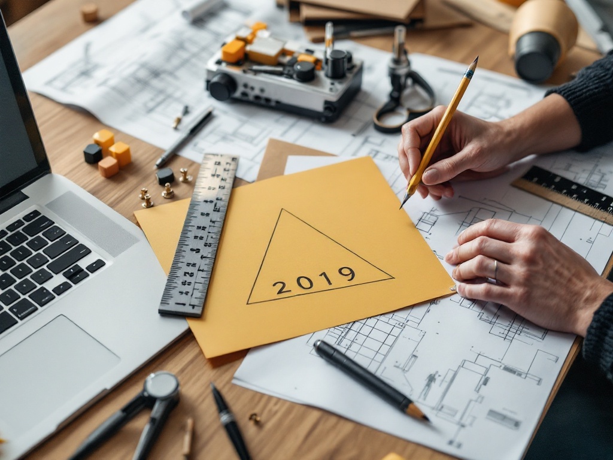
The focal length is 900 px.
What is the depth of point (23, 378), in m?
0.675
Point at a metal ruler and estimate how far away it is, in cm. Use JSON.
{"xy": [199, 238], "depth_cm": 77.2}
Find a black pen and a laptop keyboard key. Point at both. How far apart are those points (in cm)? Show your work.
Black pen: pixel (367, 380), depth ≈ 67.6 cm
Laptop keyboard key: pixel (69, 258), depth ≈ 74.4 cm
Offset across the image ≈ 26.0 cm
Depth offset = 74.4 − 67.6 = 6.8 cm
Straight-line distance = √(offset across the image² + depth offset²) = √(26.0² + 6.8²) = 26.9 cm
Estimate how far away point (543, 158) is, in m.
0.866
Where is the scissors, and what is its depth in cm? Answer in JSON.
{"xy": [402, 87], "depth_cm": 93.0}
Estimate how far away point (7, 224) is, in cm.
76.4
